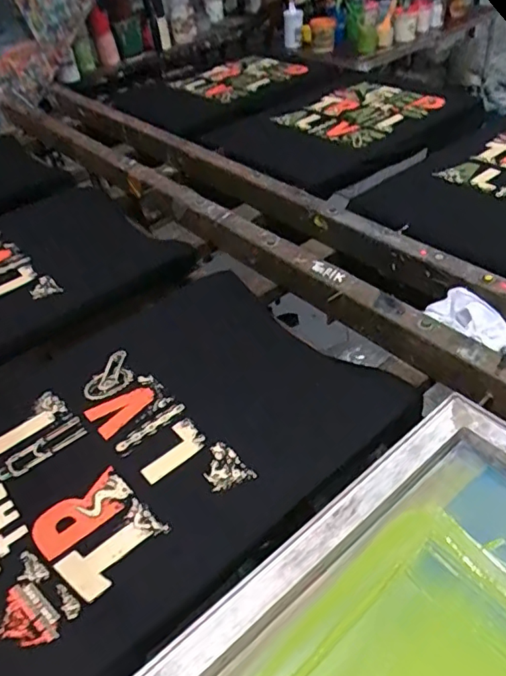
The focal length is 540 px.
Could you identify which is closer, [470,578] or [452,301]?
[470,578]

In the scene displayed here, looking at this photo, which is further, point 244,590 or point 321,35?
point 321,35

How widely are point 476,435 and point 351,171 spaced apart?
0.757 meters

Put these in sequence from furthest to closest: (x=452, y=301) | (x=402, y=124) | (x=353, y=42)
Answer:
(x=353, y=42), (x=402, y=124), (x=452, y=301)

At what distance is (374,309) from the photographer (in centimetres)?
71.6

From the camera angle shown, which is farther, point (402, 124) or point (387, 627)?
point (402, 124)

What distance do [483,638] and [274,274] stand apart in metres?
0.566

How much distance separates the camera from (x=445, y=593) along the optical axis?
470 millimetres

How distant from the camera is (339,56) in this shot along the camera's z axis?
8.434 ft

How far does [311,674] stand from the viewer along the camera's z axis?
17.50 inches

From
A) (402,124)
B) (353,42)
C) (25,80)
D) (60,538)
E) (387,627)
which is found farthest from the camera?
(353,42)

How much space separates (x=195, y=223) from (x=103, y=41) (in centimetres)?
181.2

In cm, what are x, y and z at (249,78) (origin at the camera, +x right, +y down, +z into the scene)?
(-0.9, -77.3, 159.9)

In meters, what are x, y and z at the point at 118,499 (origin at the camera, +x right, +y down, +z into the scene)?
(-0.145, 0.174, 0.579)

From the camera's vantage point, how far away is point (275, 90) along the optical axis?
56.57 inches

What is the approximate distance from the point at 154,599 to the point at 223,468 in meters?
0.150

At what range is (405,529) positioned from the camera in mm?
514

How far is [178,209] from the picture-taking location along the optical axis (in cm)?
102.5

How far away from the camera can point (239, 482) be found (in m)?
0.586

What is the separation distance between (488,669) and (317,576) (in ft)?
0.500

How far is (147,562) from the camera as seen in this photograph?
523 millimetres

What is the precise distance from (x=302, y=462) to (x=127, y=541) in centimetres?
19.9

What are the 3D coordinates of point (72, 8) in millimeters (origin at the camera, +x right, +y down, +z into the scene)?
(-683, -1248, 2033)
